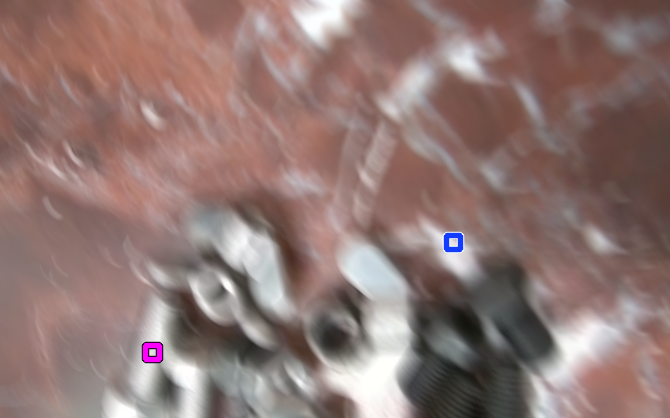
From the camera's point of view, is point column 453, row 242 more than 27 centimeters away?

No

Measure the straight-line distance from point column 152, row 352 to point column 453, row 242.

12.4 centimeters

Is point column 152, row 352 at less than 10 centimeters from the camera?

No

